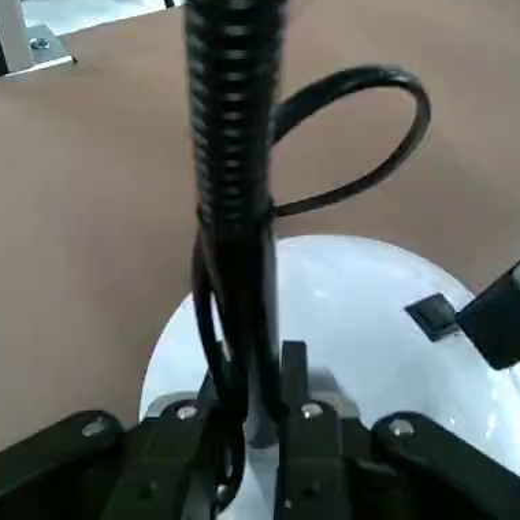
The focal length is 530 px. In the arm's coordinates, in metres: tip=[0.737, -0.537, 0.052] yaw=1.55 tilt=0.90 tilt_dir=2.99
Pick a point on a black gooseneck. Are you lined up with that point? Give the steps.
Black gooseneck: at (236, 69)
Where the gripper would land if lowered vertically: (250, 425)
Error right in the picture: about -0.015 m
Error up in the picture: about -0.020 m (measured parallel to the ground, though from here the point appears above the landing spot)
Picture right, in the arm's axes = (cos(yaw), sin(yaw)) = (cos(1.55), sin(1.55)) = (0.021, 1.000)
Picture up, in the arm's axes = (-sin(yaw), cos(yaw)) = (-1.000, 0.021)
Move = error right * picture right + error up * picture up = -0.015 * (0.021, 1.000) + (-0.020) * (-1.000, 0.021) = (0.020, -0.015) m
Goal = tip + move = (0.737, -0.537) + (0.020, -0.015) = (0.757, -0.552) m
Length of the move = sqrt(0.020^2 + (-0.015)^2) = 0.025 m
Lined up (within 0.02 m)? 0.025 >= 0.02, so no
